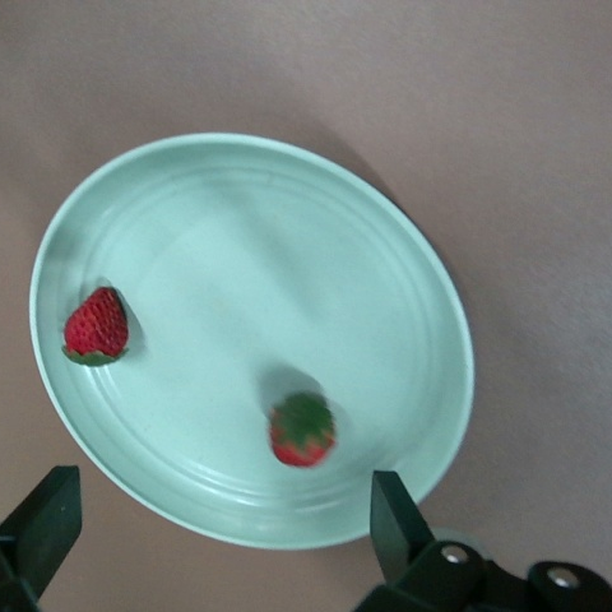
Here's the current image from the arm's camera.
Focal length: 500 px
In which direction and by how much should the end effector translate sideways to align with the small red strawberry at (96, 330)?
Left: 6.4cm.
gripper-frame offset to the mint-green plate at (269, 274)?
Right: 1.5cm, up: 7.3cm, forward: 6.2cm.
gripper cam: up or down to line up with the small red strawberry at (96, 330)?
Up.
